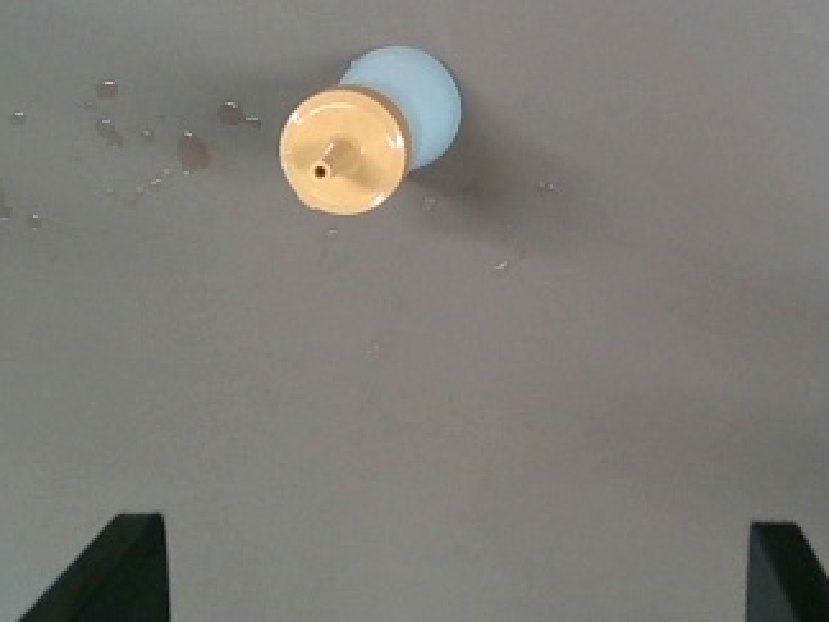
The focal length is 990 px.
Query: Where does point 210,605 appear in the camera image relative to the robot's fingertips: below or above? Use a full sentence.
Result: Point 210,605 appears below the robot's fingertips in the camera image.
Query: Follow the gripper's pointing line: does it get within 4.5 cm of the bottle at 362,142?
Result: No
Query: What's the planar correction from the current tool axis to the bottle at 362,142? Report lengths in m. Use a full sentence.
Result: Aligning the claw with the bottle at 362,142 in the gripper frame takes 0.057 m left and 0.047 m up.
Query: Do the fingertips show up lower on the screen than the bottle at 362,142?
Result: Yes.
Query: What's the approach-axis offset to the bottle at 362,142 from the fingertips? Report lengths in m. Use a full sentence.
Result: Projected onto the approach axis, the distance from the fingertips to the bottle at 362,142 comes to 0.254 m.
